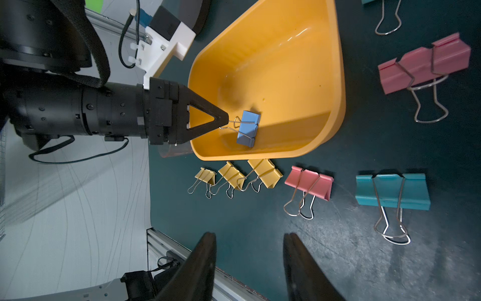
The yellow-orange storage box seen at <286, 65> — how far ahead of the fingertips along the approach axis?
[a] 20 cm
[b] 43 cm
[c] 9 cm
[d] 92 cm
[a] 20 cm
Does the yellow-orange storage box seen at <286, 65> appear on the left or right relative to the tool tip?
[a] right
[b] left
[a] right
Up-down offset from the TCP line to the yellow-orange storage box seen at <286, 65>, per the wrist camera?
[a] down 8 cm
[b] up 8 cm
[b] up 8 cm
